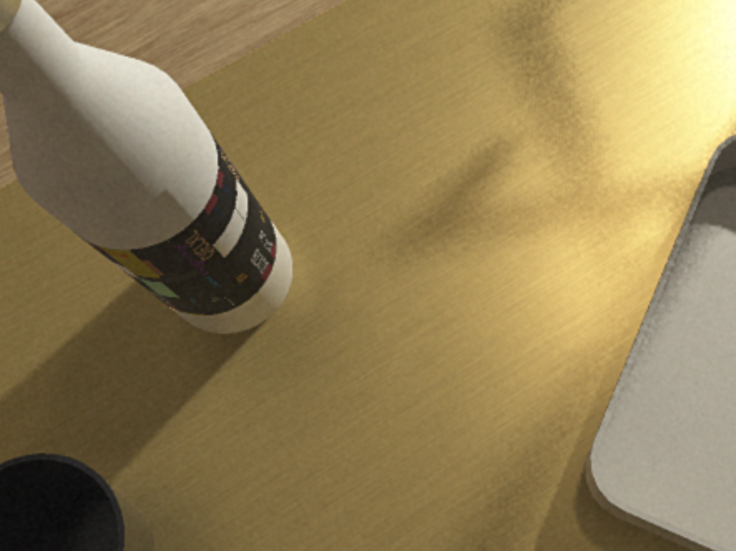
Query: Camera-to-point (213, 216) range? Use a full sentence.
Result: The estimated depth of point (213, 216) from the camera is 460 mm.
Query: Can you tell if point (155, 332) is more than 800 mm away from the camera? Return a boolean.
Result: False
Query: Say the depth of the bottle at (105, 143). Use a full sentence.
Result: Along the camera's viewing axis, the bottle at (105, 143) is 388 mm out.
